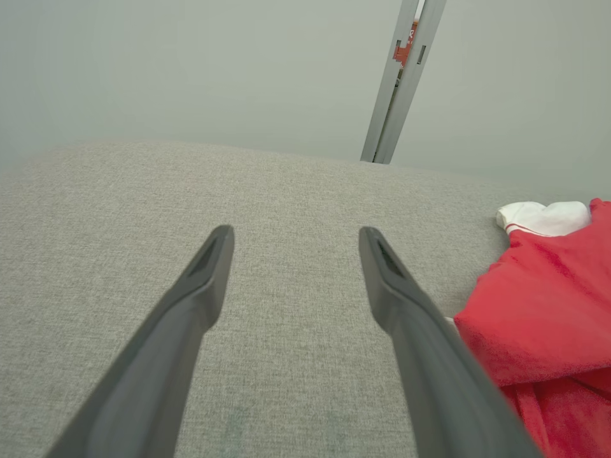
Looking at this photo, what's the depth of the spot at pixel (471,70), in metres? 0.647
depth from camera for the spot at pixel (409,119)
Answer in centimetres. 70.9
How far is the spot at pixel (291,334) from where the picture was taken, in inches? 7.8
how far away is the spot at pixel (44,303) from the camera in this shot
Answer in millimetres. 187
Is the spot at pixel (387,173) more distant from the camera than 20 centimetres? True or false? true
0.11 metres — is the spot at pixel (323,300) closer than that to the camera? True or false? false
